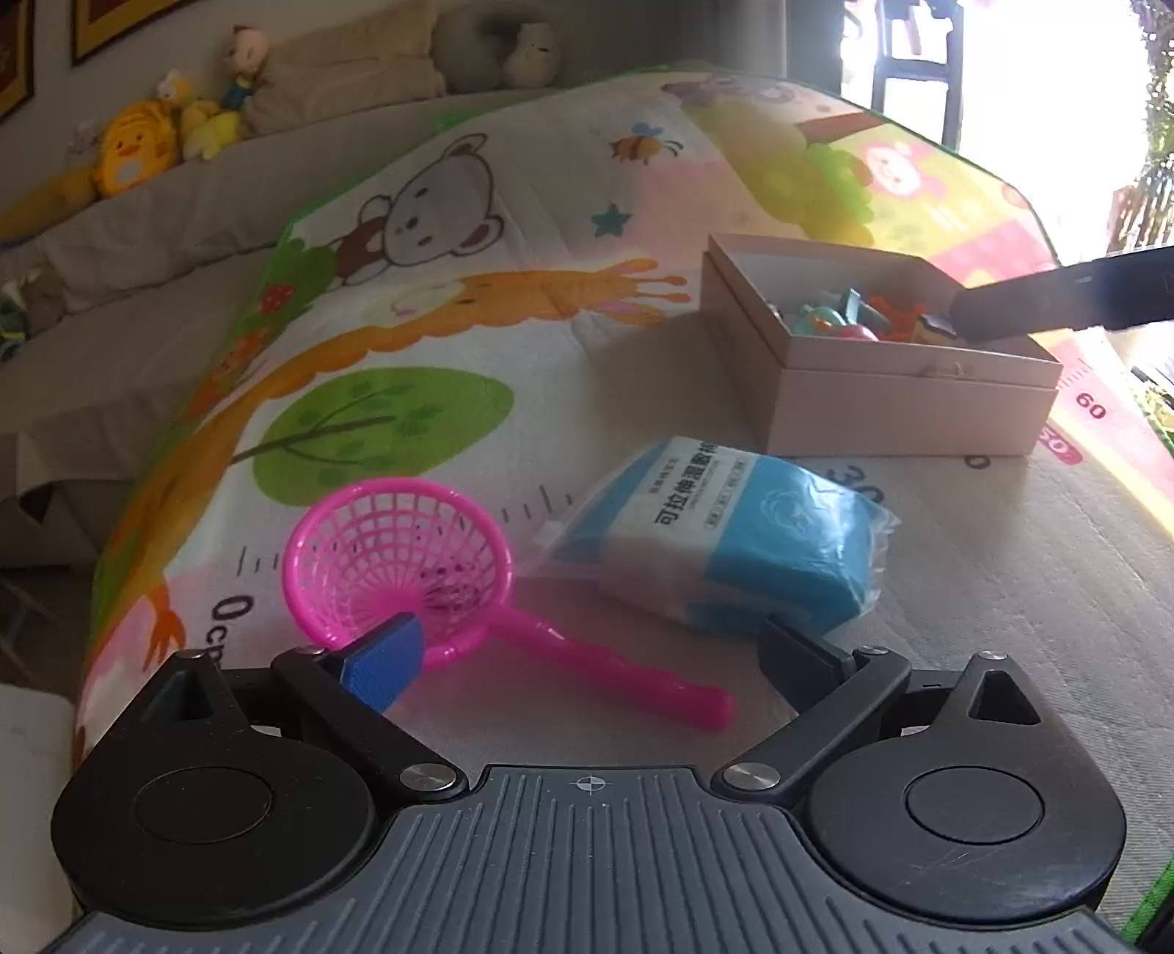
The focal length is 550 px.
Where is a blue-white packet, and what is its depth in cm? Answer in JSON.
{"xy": [715, 538], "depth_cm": 17.4}
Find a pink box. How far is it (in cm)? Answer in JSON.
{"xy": [813, 395], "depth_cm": 25.1}
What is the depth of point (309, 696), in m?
0.077
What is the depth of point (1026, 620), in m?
0.186
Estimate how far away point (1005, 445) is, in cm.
26.9
